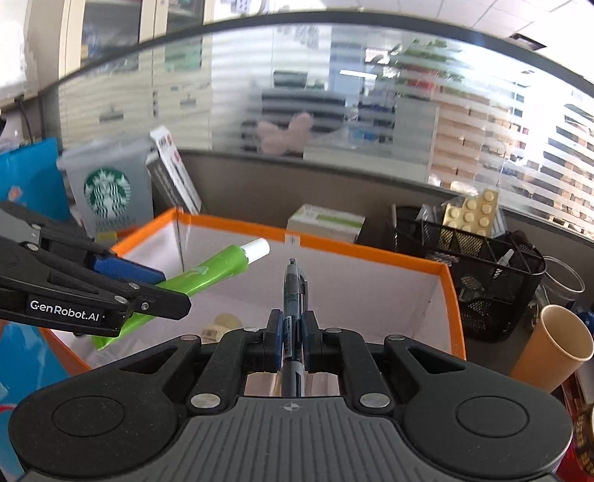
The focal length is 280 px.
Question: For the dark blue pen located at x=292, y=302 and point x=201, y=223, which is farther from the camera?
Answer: point x=201, y=223

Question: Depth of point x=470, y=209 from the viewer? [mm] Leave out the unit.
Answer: 322

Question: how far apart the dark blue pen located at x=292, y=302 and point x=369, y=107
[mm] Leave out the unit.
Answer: 301

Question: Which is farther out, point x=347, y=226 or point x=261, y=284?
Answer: point x=347, y=226

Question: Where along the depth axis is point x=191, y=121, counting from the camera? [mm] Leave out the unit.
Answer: 439

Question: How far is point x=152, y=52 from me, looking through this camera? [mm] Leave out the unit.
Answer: 398

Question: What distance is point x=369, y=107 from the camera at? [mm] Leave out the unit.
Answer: 336

